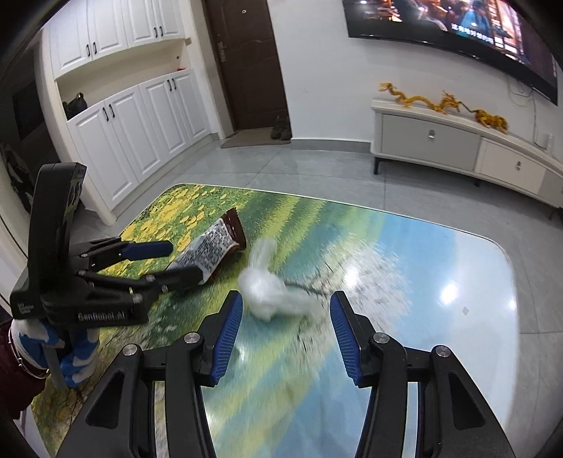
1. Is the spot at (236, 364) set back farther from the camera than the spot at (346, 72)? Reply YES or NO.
NO
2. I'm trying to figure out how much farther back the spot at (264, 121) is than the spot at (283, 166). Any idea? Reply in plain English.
by 71.1 cm
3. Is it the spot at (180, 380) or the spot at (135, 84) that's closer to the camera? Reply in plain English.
Closer: the spot at (180, 380)
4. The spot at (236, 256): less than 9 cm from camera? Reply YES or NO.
NO
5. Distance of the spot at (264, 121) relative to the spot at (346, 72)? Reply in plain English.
My estimate is 128.4 cm.
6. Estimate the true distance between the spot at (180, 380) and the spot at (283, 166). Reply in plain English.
I get 144.5 cm.
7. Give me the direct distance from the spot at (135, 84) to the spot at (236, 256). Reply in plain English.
Roughly 219.2 cm in a straight line.
